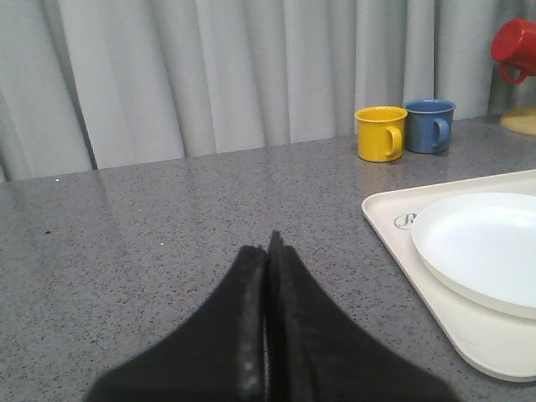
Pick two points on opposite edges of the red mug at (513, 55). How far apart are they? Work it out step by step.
Physical size ≈ 10.3 cm
Opposite edges: (513, 18), (513, 83)
Size in the image = 83 − 18 = 65 px
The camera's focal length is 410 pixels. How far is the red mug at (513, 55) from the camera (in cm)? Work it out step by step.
Depth = focal length × physical size ÷ size in the image = 410 × 10.3 ÷ 65 = 65.0 cm
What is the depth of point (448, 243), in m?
0.42
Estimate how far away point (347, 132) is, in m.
0.77
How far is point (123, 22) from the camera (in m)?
0.63
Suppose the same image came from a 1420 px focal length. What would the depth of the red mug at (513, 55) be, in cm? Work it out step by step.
Depth = focal length × physical size ÷ size in the image = 1420 × 10.3 ÷ 65 = 225.0 cm
